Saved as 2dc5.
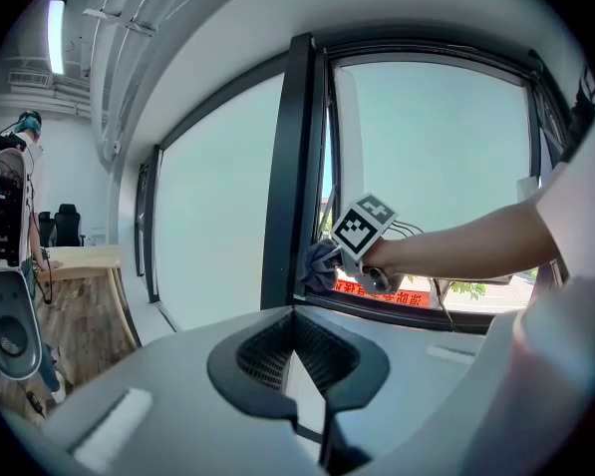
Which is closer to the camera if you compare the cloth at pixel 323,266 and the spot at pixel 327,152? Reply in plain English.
The cloth at pixel 323,266 is nearer the lens.
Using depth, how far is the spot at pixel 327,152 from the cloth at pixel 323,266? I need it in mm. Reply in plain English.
The distance is about 409 mm.
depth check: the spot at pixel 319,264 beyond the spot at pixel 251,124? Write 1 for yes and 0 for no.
0
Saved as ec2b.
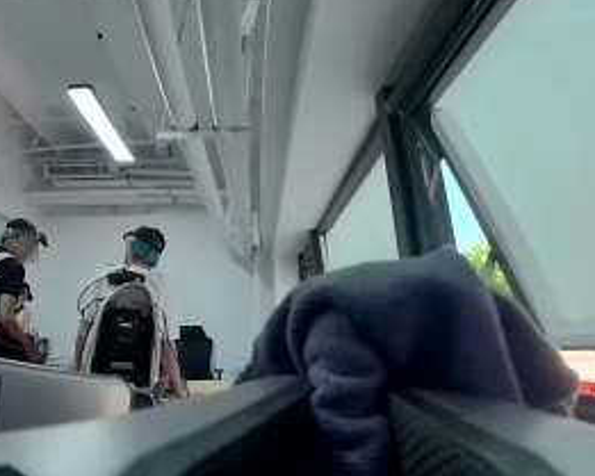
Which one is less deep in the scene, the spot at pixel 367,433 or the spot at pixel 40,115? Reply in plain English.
The spot at pixel 367,433 is nearer the lens.
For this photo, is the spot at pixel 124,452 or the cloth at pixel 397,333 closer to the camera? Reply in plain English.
Should be the spot at pixel 124,452.
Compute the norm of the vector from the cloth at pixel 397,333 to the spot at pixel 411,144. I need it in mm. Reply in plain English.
About 906 mm apart.
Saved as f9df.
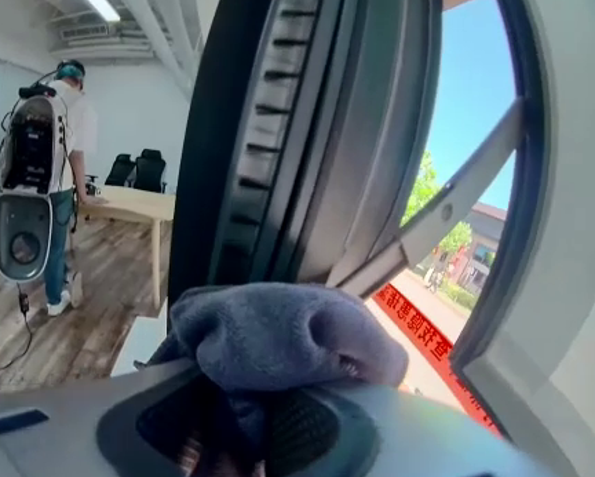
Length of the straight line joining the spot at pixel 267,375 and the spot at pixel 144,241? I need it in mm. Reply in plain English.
Best guess: 2912 mm.
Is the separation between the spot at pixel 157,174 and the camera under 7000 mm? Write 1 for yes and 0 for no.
1
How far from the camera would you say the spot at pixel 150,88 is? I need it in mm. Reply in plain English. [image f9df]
2439 mm.
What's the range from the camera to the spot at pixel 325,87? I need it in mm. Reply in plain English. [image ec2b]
It's about 1009 mm away.
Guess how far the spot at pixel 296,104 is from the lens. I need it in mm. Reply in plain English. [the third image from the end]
Its depth is about 300 mm.
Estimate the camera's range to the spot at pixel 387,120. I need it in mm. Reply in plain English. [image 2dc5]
I'd say 383 mm.
